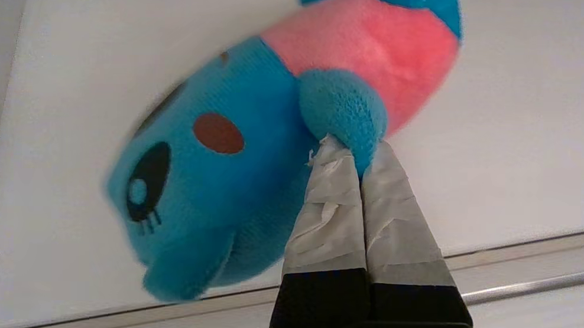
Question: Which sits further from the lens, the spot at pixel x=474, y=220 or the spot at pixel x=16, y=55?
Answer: The more distant is the spot at pixel x=16, y=55.

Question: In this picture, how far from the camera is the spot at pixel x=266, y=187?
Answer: Somewhere near 14.5 cm.

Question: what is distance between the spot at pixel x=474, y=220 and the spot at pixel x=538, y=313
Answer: Somewhere around 6.9 cm.

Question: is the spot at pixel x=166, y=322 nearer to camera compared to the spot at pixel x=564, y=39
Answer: yes

